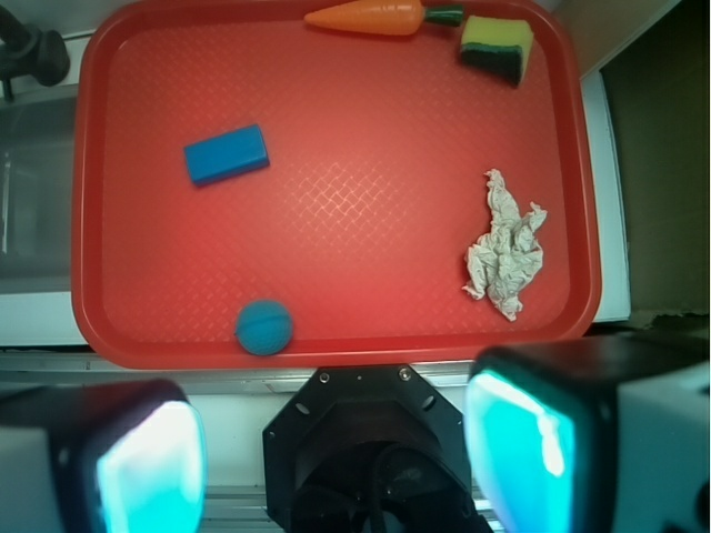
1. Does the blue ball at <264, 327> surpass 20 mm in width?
Yes.
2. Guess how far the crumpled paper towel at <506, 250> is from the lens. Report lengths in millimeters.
278
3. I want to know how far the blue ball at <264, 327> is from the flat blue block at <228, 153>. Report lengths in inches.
5.6
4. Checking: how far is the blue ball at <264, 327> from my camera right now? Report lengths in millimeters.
265
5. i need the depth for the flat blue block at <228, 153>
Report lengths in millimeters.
292
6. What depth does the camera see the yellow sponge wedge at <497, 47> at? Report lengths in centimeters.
29.4
